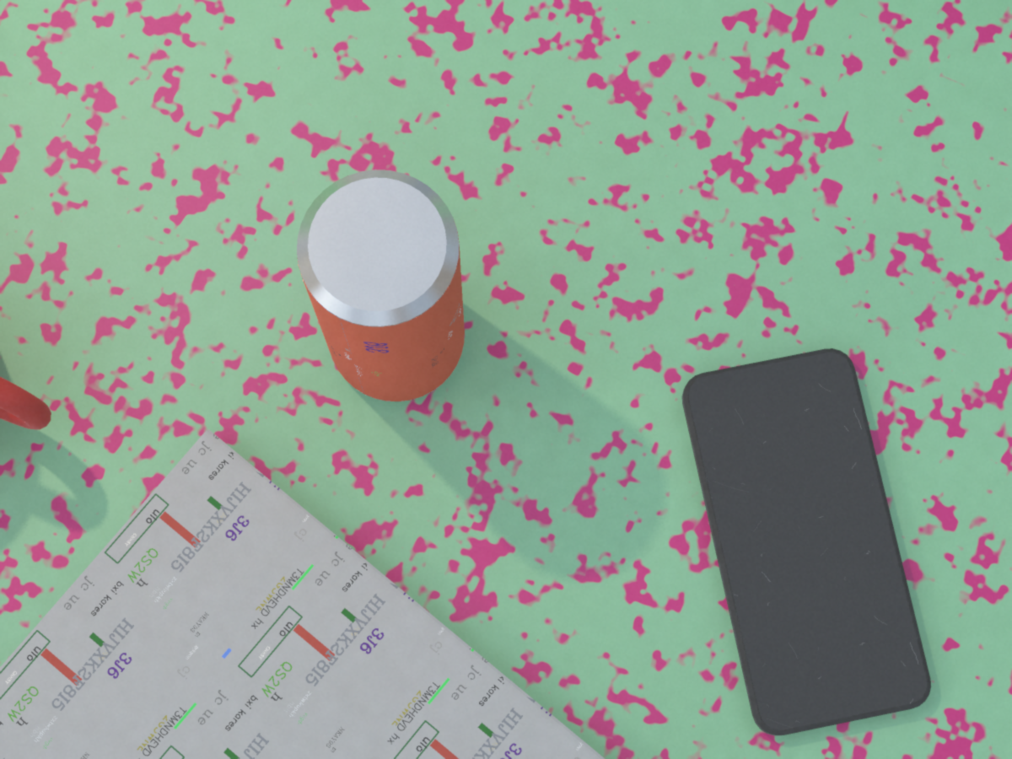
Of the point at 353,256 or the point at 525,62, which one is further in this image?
the point at 525,62

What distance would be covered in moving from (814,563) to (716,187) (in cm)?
15.5

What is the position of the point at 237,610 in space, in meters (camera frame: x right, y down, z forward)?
(-0.100, 0.085, 0.715)

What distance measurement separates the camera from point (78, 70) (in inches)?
30.65

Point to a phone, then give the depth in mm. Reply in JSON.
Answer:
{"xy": [804, 542], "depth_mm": 733}

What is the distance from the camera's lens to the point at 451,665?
2.333 ft

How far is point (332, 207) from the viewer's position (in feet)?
2.06

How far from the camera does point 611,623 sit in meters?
0.73

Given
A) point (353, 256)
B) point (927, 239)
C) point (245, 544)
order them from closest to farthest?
1. point (353, 256)
2. point (245, 544)
3. point (927, 239)

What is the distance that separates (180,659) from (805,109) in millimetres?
327

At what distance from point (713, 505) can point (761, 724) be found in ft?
0.27

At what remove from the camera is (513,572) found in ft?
2.42

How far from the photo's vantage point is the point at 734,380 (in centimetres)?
74.6

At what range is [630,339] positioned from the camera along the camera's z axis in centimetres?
75.7

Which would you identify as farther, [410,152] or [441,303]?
[410,152]

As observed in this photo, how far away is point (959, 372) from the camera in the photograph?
2.479 ft

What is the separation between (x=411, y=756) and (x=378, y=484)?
0.349 ft

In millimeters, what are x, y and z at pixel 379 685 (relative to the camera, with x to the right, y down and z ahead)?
(-47, 112, 710)
